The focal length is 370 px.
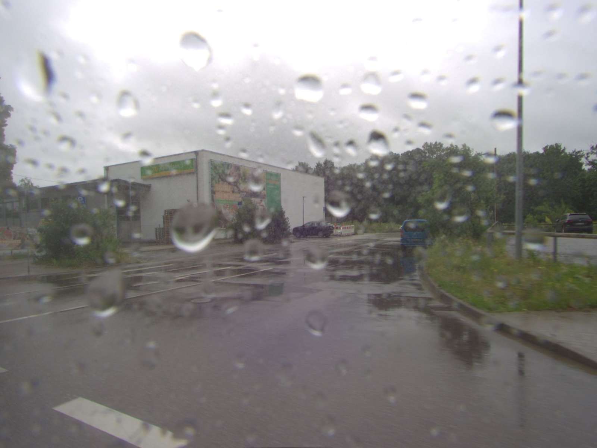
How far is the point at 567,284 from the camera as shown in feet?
22.3

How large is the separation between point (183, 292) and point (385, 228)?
144 ft

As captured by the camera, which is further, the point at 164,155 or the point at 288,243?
the point at 164,155

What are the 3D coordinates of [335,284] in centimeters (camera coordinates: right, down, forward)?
(97, 154, 967)

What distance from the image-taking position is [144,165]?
120 feet

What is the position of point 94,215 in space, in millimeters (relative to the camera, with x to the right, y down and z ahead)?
(-10842, -419, 19108)

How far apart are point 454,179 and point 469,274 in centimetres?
921

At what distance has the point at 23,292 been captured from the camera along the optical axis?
8822mm

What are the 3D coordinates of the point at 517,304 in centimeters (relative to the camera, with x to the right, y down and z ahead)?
(376, 133, 639)

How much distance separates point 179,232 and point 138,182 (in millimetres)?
9599

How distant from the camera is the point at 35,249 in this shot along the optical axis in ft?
58.1

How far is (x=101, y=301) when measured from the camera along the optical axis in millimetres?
7688

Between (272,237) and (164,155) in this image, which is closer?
(272,237)

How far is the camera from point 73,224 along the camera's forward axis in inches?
701

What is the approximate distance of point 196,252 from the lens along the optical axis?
804 inches

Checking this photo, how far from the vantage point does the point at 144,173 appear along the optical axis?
36692mm

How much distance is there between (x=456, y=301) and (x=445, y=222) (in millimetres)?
13461

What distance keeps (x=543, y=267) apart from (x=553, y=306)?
1766 mm

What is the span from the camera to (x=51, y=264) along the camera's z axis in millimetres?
15327

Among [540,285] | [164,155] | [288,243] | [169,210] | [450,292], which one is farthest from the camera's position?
[164,155]

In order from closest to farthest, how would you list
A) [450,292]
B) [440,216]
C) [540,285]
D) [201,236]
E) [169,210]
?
[540,285] → [450,292] → [440,216] → [169,210] → [201,236]

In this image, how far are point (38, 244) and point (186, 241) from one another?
1166 centimetres

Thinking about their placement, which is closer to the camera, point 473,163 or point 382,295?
point 382,295
